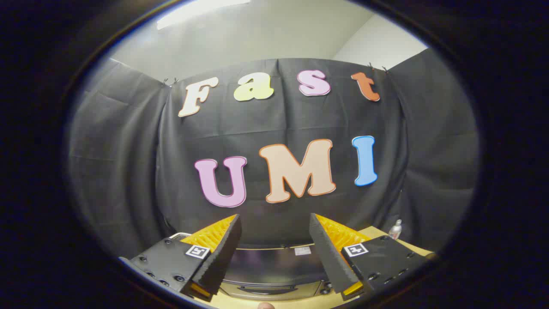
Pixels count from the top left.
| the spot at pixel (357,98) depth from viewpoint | 69.6 cm |
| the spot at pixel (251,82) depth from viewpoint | 70.0 cm |
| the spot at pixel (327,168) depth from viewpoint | 63.9 cm |
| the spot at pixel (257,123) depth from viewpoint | 65.7 cm |
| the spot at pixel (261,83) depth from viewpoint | 69.8 cm |
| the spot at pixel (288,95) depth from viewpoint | 68.0 cm |
